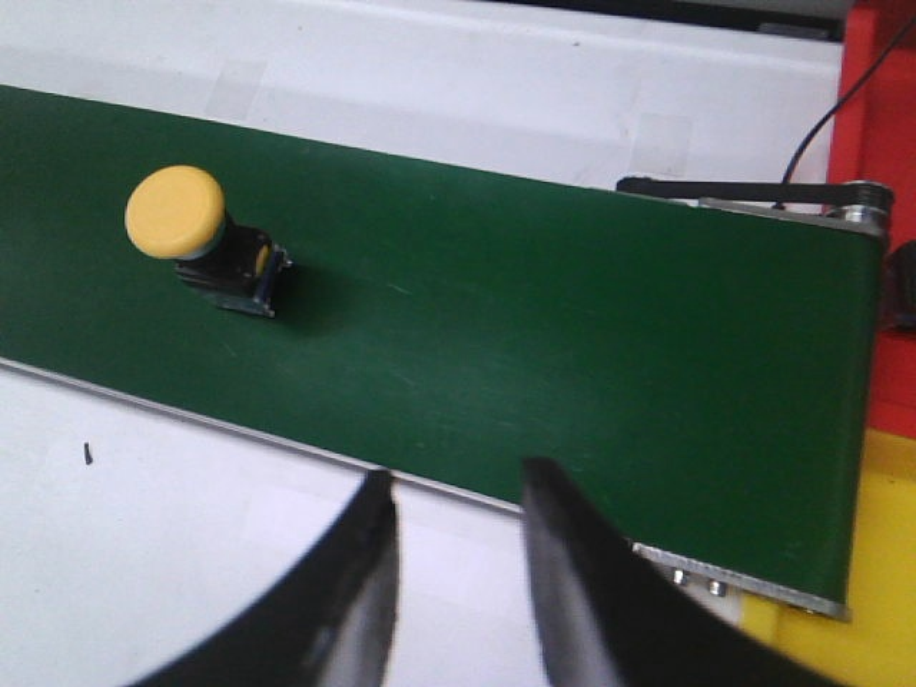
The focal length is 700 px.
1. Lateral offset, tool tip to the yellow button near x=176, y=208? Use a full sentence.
The TCP must translate sideways to align with the yellow button near x=176, y=208, by 10.8 cm to the left.
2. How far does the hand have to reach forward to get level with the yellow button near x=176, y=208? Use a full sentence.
The remaining forward travel before the fingers are even with the yellow button near x=176, y=208 is 16.5 cm.
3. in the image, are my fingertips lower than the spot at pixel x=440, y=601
No.
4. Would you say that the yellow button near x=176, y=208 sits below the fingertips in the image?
No.
